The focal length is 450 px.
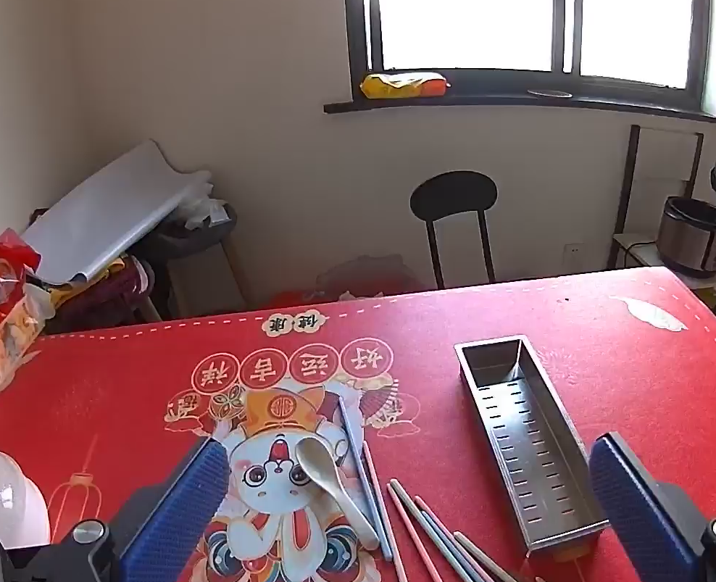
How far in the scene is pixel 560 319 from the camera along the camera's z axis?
0.64 m

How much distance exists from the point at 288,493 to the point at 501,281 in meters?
1.32

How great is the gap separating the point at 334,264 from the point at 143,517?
4.642 ft

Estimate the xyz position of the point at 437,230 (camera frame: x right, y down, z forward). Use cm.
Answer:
(25.9, -20.2, 144.9)

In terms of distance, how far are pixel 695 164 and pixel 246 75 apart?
1645 mm

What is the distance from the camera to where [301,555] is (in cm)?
37.9

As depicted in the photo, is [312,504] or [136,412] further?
[136,412]

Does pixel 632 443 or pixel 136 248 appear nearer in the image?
pixel 632 443

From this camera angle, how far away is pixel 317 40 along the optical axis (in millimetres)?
1135

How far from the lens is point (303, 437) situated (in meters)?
0.51

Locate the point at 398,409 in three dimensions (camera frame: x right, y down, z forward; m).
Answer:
(0.048, 0.144, 0.529)

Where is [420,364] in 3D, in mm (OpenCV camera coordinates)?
(84, 99, 593)

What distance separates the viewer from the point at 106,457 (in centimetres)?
49.1

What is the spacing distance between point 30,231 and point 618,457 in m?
1.16

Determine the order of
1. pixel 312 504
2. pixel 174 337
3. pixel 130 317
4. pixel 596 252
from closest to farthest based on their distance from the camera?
pixel 312 504, pixel 174 337, pixel 130 317, pixel 596 252

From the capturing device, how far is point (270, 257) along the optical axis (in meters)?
1.45

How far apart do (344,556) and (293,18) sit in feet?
4.16

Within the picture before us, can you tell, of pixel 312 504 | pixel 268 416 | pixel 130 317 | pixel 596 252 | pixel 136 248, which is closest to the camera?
pixel 312 504

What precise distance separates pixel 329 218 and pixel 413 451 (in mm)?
1025

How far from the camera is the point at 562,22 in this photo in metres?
1.19

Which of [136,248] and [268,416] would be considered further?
[136,248]

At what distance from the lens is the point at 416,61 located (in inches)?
50.88

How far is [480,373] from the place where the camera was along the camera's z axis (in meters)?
0.56
